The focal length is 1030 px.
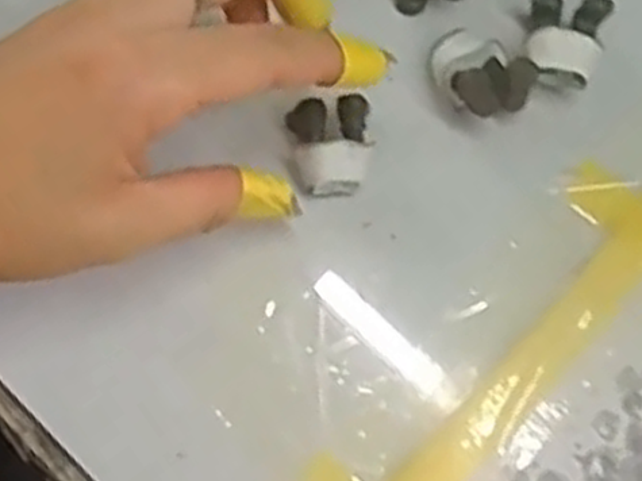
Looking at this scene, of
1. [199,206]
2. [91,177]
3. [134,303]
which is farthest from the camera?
[134,303]

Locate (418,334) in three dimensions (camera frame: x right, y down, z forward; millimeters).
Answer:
(29, 28, 306)

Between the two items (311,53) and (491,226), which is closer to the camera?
(311,53)

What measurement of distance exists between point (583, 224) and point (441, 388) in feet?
0.215

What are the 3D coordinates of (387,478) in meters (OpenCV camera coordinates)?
(0.018, 0.067, 0.293)

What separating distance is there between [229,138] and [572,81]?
10.4 centimetres

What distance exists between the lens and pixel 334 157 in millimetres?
298

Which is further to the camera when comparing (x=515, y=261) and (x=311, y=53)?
(x=515, y=261)

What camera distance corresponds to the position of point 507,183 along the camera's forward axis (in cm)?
31.7

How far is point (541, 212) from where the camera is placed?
0.314 m

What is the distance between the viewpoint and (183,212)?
26.9 cm

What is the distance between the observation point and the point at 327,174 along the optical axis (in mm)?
299

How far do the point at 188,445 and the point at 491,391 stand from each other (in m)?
0.087

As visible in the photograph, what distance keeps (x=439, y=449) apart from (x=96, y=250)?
11.1 cm

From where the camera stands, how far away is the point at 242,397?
300mm

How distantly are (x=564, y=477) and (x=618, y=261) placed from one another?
0.213 feet

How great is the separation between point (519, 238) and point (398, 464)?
0.076m

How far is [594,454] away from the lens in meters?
0.292

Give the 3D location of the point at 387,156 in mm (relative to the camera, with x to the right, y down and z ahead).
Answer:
(20, -26, 315)

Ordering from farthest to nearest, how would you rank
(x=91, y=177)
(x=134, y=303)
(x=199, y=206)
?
(x=134, y=303), (x=199, y=206), (x=91, y=177)

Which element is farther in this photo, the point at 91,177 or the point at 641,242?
the point at 641,242

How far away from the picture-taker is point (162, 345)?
299mm

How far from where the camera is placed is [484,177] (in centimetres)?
31.7
